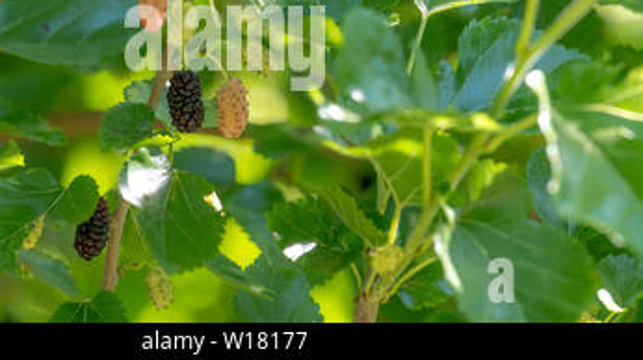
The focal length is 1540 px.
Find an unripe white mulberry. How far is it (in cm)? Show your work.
Location: (233, 108)
Edge pixels: (231, 78), (233, 136)
Size in the image = sqrt((233 - 231)^2 + (136 - 78)^2) = 58 px
True size ≈ 2.1 cm
Distance from the camera = focal length * true size / size in the image = 1540 * 2.1 / 58 = 55.8 cm
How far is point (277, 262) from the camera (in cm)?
56.5
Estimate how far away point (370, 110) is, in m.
0.455
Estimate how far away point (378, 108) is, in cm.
44.7
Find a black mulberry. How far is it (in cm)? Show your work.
Location: (93, 232)
Edge pixels: (84, 258), (104, 199)
Size in the image = sqrt((104 - 84)^2 + (258 - 199)^2) = 62 px
True size ≈ 2.3 cm
Distance from the camera = focal length * true size / size in the image = 1540 * 2.3 / 62 = 57.1 cm
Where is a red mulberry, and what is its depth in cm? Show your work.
Location: (186, 101)
Edge pixels: (183, 71), (188, 132)
Size in the image = sqrt((188 - 183)^2 + (132 - 71)^2) = 61 px
True size ≈ 2.2 cm
Distance from the camera = focal length * true size / size in the image = 1540 * 2.2 / 61 = 55.5 cm
